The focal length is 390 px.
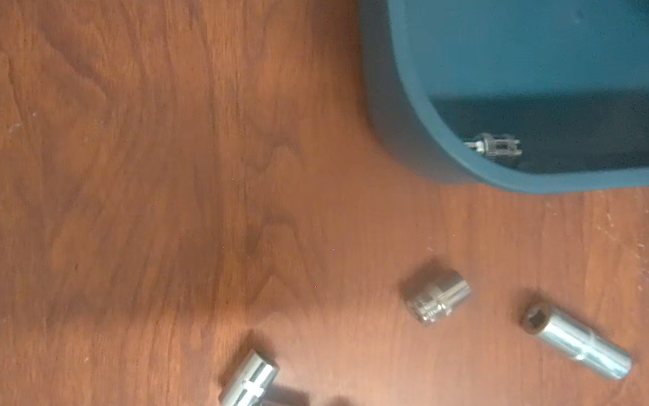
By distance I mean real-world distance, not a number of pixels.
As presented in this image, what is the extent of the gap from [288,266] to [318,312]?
25mm

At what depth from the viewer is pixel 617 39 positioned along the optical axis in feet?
0.692

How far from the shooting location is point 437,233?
19.5 cm

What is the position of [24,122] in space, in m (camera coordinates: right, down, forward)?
(-0.130, -0.032, 0.164)

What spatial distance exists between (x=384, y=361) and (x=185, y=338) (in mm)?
94

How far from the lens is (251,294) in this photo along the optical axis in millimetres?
178

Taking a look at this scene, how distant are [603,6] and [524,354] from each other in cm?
16.8

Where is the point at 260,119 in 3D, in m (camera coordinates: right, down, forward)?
(-0.030, -0.035, 0.182)

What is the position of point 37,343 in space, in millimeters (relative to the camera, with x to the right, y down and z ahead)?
(-125, 57, 160)

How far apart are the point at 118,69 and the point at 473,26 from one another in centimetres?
16.6

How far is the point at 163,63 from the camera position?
176 mm

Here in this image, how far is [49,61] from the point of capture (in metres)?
0.168

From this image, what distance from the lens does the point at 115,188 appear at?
16.9 centimetres

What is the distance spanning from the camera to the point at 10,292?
15.9 centimetres

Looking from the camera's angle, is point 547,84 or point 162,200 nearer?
point 162,200

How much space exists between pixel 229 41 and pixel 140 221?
3.40 inches

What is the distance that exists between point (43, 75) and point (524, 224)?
9.16 inches

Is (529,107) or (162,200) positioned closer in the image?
(162,200)

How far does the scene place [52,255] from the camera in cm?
16.3

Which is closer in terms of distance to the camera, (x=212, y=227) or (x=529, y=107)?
(x=212, y=227)

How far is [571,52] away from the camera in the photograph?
0.206 metres
